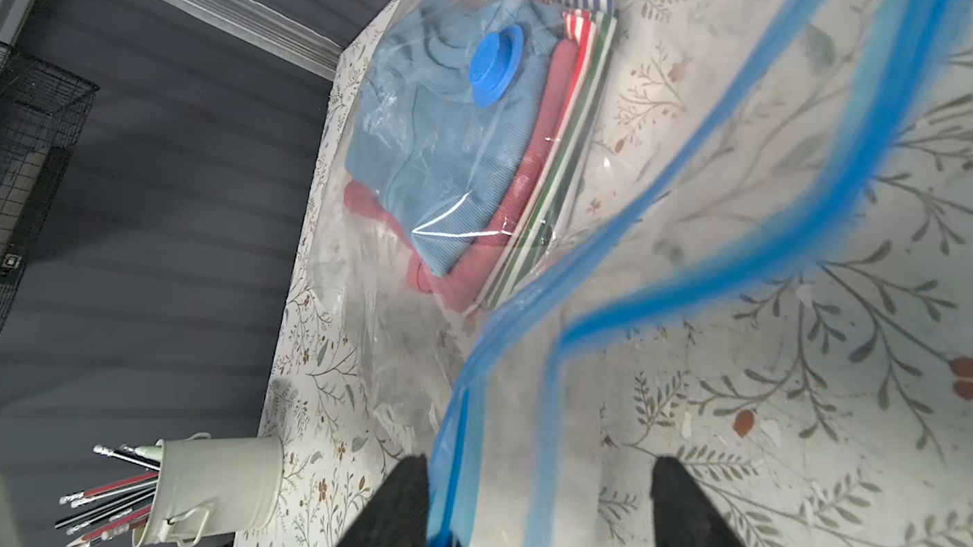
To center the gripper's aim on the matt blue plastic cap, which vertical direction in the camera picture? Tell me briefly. Move the hand up.
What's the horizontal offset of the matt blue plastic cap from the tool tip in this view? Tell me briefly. About 31 millimeters to the left.
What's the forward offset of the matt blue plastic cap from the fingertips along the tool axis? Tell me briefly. 229 millimeters.
